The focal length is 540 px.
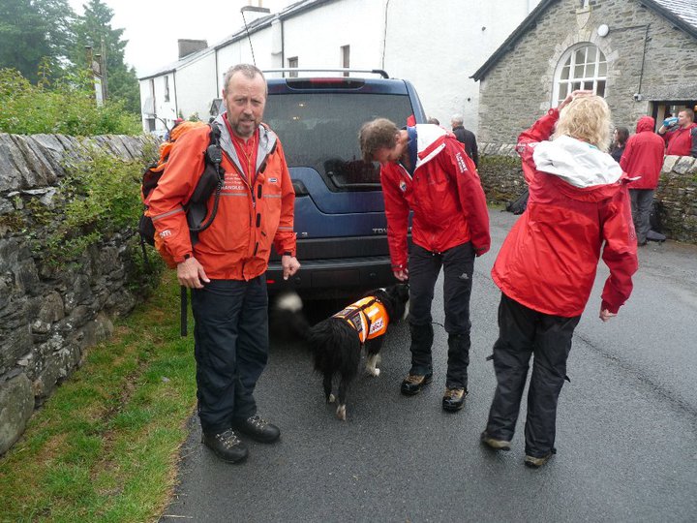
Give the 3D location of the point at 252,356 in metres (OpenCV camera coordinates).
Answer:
(-0.60, 0.59, 3.35)

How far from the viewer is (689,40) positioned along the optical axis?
14.1 m

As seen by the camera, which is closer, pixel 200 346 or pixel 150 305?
pixel 200 346

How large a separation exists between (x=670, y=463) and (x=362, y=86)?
356 cm

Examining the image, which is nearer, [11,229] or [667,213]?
[11,229]

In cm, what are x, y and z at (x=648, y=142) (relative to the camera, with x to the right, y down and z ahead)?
(528, -209, 951)

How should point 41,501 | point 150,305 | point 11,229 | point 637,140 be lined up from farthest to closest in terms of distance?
1. point 637,140
2. point 150,305
3. point 11,229
4. point 41,501

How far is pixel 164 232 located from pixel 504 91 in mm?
19378

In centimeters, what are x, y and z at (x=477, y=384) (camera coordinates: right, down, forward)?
(101, 96, 423)

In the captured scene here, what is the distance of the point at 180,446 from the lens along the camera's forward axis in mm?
3326

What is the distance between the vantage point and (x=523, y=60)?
62.4 feet

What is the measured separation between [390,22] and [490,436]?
21329mm

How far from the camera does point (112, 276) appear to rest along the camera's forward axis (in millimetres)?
4836

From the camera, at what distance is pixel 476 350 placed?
194 inches

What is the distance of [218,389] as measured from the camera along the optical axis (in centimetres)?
317

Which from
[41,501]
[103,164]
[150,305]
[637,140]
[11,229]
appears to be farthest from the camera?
[637,140]

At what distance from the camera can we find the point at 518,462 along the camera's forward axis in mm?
3213

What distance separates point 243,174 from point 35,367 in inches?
77.1

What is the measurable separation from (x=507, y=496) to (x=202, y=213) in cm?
224

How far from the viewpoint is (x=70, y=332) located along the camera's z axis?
3.99 metres

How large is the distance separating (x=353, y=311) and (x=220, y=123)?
5.32 ft

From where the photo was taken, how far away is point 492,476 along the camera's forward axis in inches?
121

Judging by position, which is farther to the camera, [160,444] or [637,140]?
[637,140]
